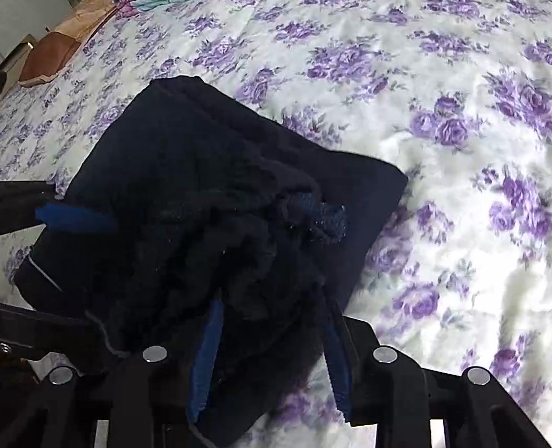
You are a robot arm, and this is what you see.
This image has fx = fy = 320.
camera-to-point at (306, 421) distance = 127 mm.
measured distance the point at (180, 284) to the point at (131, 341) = 39 mm.
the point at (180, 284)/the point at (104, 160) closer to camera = The point at (180, 284).
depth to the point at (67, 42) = 588 mm.
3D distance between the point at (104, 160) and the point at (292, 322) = 191 mm.
